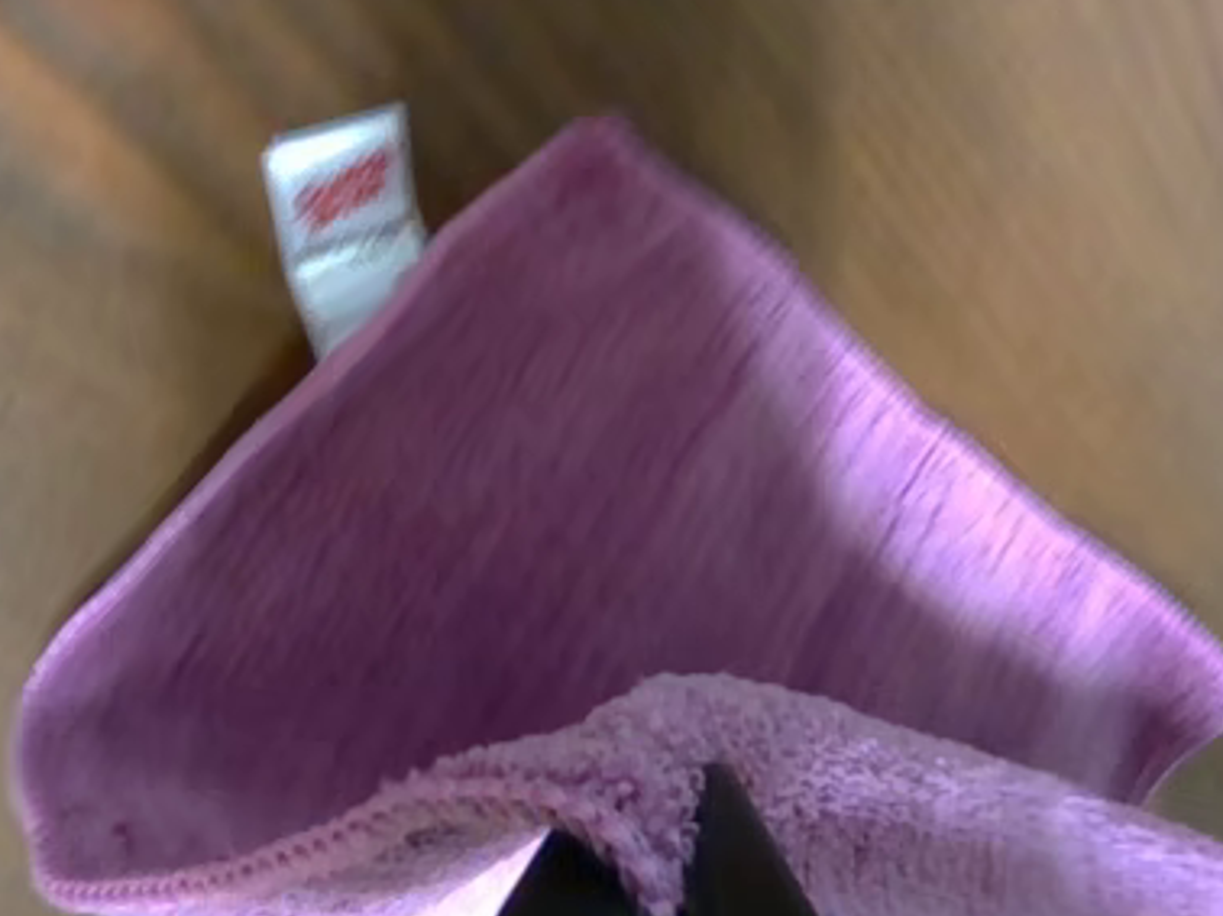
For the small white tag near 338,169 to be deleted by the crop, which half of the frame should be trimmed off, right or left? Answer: left
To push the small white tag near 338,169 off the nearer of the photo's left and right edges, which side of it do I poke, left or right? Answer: right
